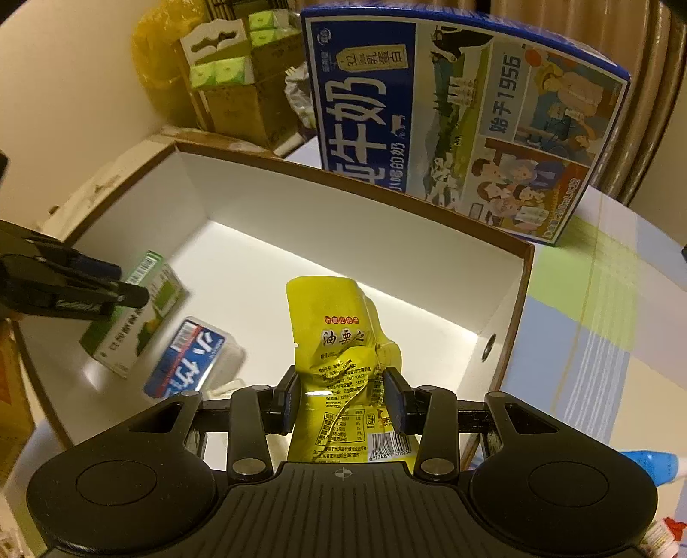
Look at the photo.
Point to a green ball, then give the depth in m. not in view
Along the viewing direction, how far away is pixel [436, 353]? 0.26 m
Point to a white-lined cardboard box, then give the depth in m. [344, 223], 0.25 m
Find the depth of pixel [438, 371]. 0.25 m
